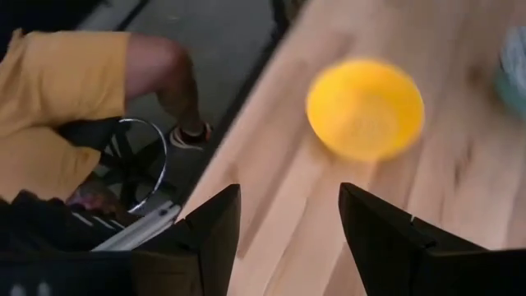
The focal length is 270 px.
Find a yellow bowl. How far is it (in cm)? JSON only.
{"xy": [366, 107], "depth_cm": 32.8}
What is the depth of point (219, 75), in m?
1.436
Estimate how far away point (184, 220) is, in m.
0.073
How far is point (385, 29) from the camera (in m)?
0.374
